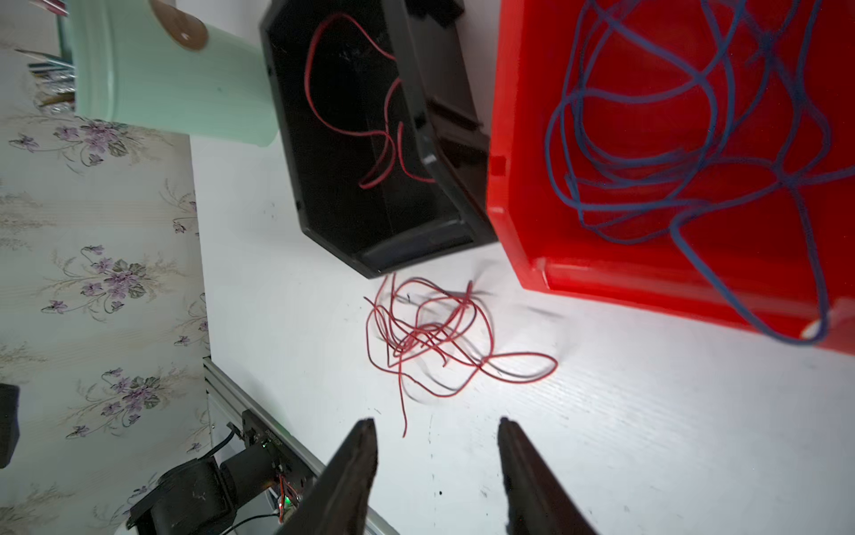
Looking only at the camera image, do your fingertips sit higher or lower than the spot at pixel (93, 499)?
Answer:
In the camera image, the fingertips appear higher than the spot at pixel (93, 499).
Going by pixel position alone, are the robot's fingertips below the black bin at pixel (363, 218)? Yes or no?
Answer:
Yes.
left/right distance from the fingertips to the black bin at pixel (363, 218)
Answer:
Something like 0.055 m to the left.
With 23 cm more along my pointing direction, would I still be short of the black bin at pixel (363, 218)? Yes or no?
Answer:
no
